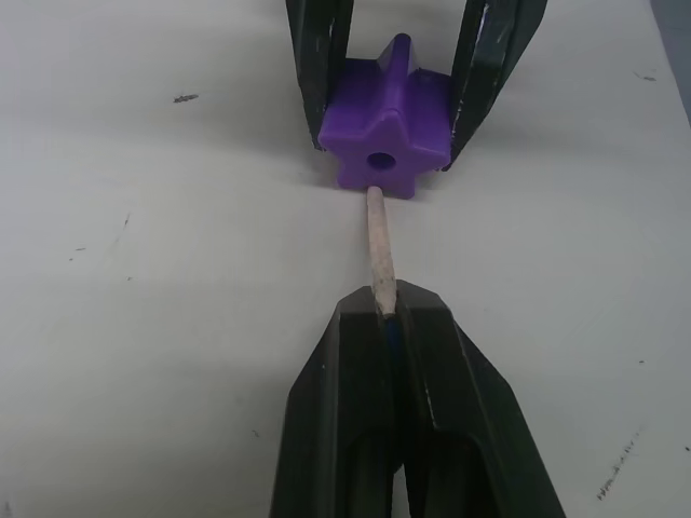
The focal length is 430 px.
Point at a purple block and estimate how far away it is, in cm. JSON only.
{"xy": [387, 126], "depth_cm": 9.8}
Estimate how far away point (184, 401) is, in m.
0.094
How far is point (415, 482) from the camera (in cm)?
6.3
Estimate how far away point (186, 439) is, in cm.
9.0
